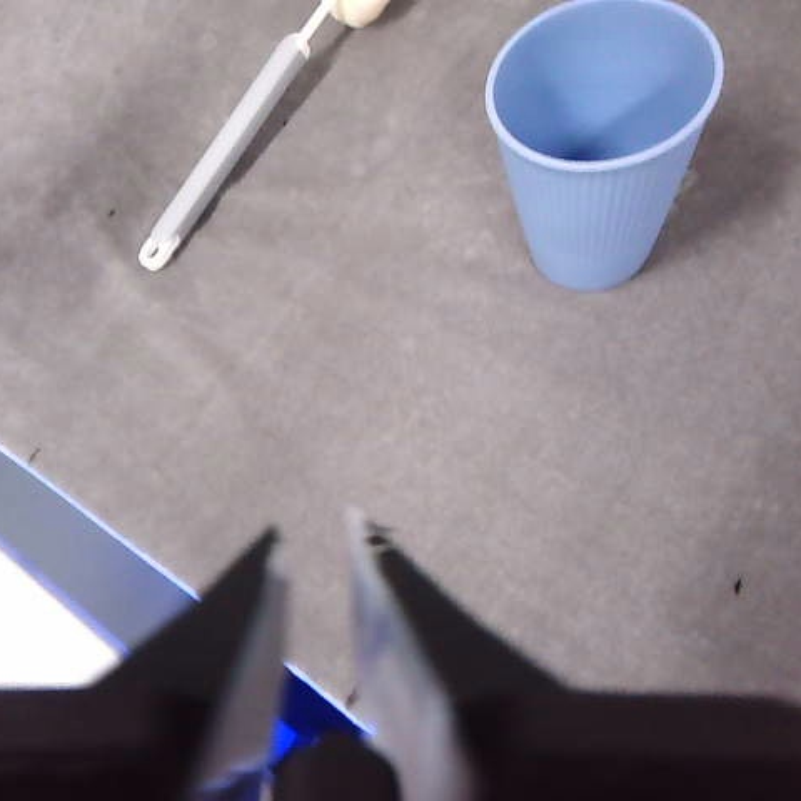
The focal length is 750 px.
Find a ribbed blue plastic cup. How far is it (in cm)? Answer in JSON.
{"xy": [604, 137], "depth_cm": 33.6}
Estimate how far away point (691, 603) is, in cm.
30.4
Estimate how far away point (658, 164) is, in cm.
26.5
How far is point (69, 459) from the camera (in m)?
0.410
